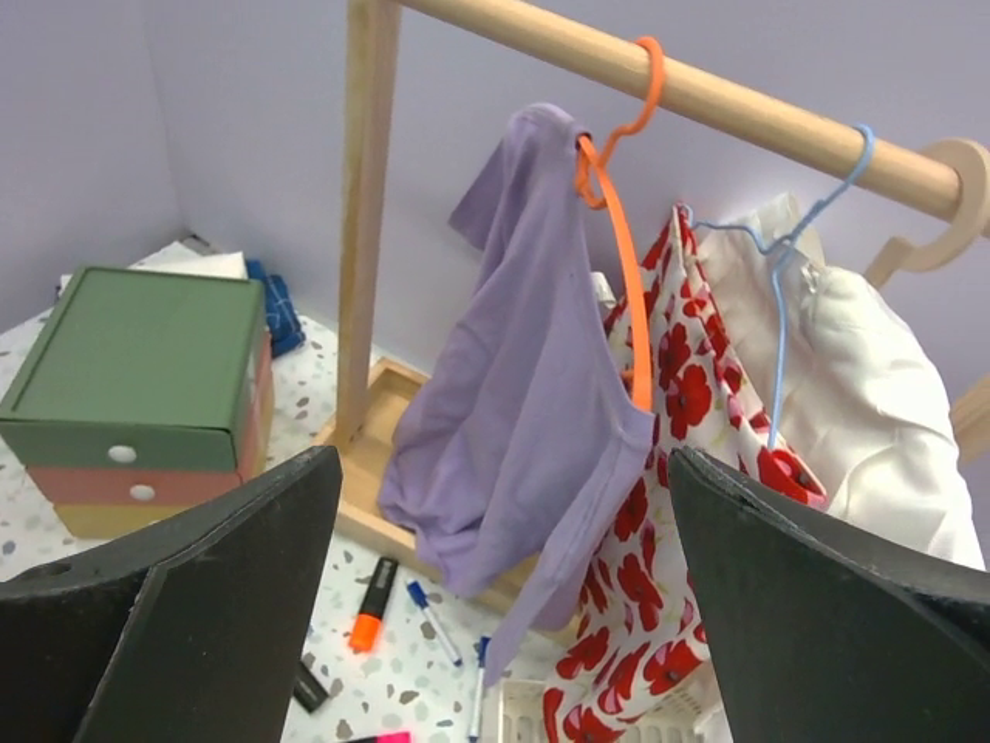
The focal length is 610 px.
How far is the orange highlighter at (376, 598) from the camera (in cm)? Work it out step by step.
Actual size ≈ 10.4 cm
Endpoints: (358, 652), (389, 560)
Apparent size = sqrt((389 - 358)^2 + (652 - 560)^2) = 97 px
Depth = focal length * actual size / apparent size = 610 * 10.4 / 97 = 65.4 cm
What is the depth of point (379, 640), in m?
0.660
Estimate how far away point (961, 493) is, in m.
0.327
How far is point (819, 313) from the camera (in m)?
0.370
